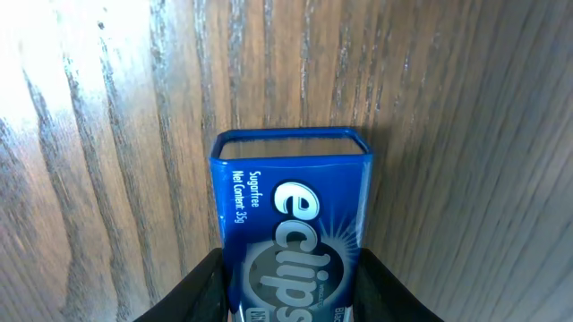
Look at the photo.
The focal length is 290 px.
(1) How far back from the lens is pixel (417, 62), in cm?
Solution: 8.3 centimetres.
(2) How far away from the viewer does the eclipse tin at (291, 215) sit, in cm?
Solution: 7.1 centimetres.
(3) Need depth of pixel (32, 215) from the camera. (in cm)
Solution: 9.0 centimetres.
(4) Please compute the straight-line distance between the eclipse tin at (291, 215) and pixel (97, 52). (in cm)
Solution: 6.3 centimetres.
